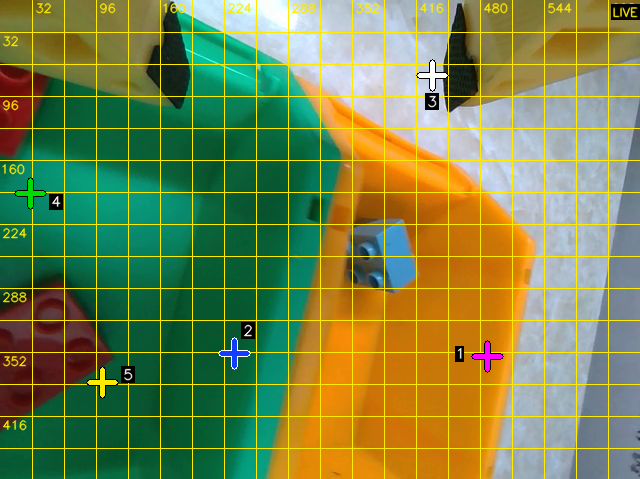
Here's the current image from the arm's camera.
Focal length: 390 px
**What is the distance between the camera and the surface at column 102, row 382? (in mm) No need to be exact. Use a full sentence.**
From the look of it, the surface at column 102, row 382 is 150mm from the camera.

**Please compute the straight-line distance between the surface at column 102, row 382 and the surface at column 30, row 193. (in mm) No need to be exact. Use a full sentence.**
From the surface at column 102, row 382 to the surface at column 30, row 193 it is 74mm.

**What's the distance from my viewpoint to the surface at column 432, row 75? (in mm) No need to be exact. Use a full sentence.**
The range from the camera to the surface at column 432, row 75 is 248mm.

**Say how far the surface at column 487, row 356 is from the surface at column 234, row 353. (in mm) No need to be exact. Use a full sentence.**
The straight-line distance between the surface at column 487, row 356 and the surface at column 234, row 353 is 125mm.

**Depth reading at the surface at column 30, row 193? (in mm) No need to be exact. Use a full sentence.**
The surface at column 30, row 193 sits 133mm from the camera.

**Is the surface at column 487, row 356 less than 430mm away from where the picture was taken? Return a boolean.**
True

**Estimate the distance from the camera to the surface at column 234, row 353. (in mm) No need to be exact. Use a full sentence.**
The distance between the lens and the surface at column 234, row 353 is 116mm.

